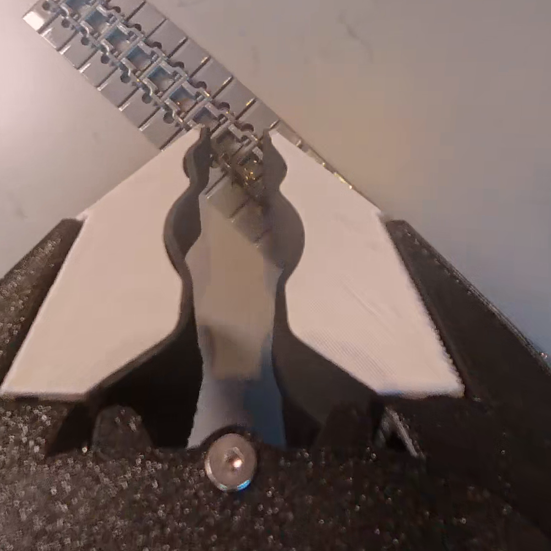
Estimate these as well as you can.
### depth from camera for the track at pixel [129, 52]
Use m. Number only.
0.154

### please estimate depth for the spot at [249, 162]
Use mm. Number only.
153

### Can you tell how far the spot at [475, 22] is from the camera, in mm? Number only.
148

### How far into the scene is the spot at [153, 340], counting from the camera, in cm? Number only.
7.3

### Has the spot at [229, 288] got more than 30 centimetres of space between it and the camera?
nope

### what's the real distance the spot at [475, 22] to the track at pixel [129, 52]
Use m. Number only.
0.129

